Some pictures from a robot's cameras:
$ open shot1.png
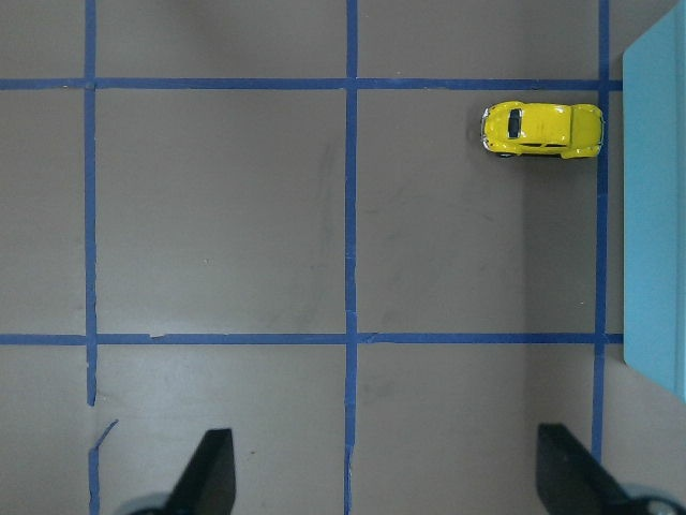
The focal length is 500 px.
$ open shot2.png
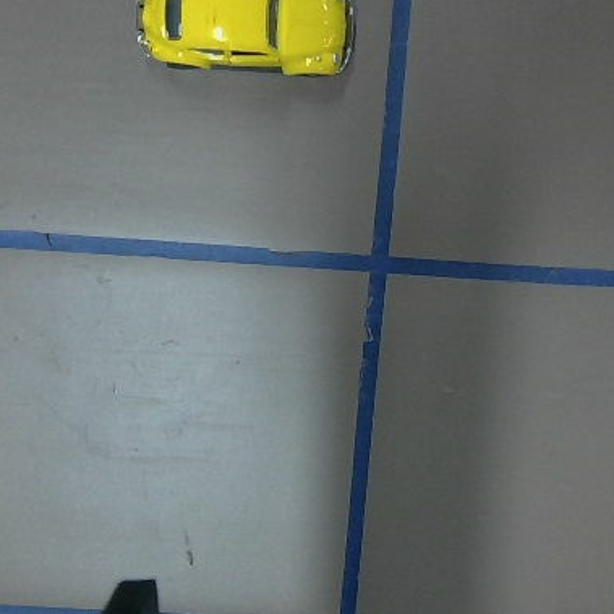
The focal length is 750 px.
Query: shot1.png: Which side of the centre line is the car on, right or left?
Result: right
